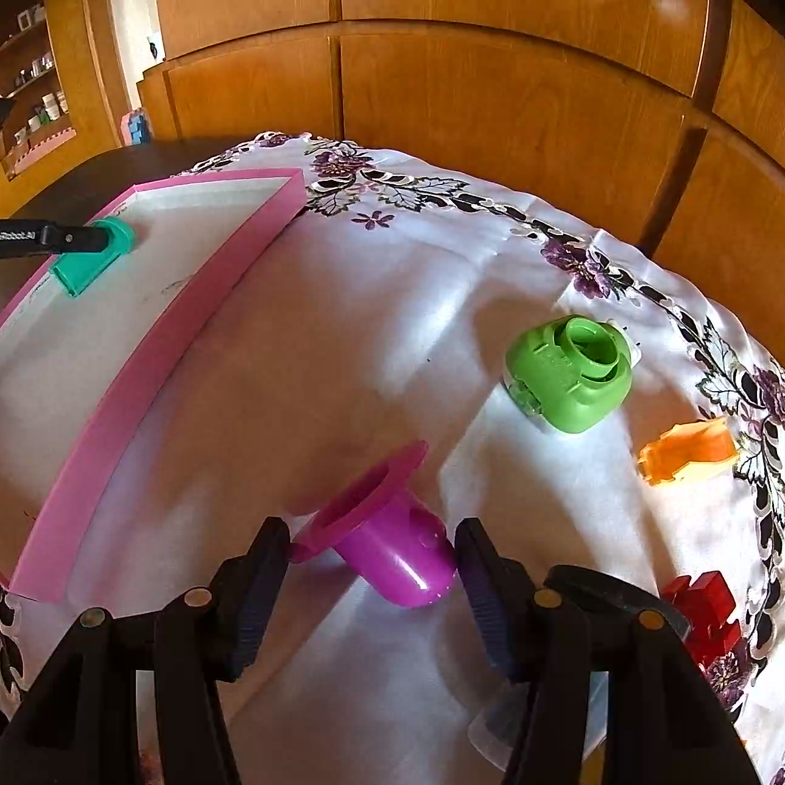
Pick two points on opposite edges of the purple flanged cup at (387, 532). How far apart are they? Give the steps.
Actual span ≈ 4.7 cm
Edge pixels: (291, 556), (440, 519)
Span in the image = √((440 - 291)² + (556 - 519)²) = 154 px
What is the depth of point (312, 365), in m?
0.168
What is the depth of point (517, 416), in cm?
15.8
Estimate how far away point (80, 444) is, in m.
0.112
